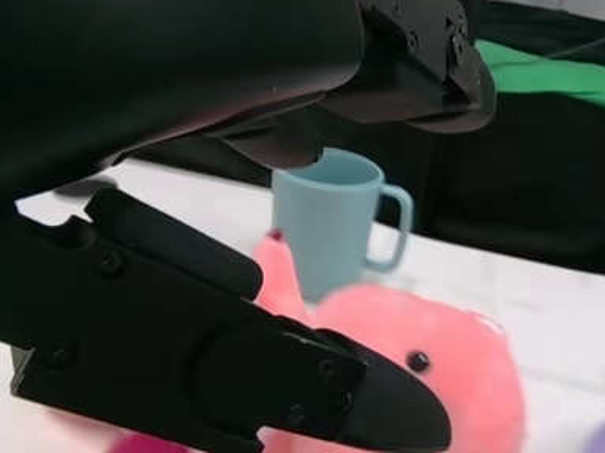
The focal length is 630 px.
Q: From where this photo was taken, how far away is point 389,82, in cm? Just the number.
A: 12.3
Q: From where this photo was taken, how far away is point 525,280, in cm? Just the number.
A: 53.4
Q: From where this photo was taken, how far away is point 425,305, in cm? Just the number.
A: 27.6
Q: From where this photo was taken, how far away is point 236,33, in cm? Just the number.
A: 7.3
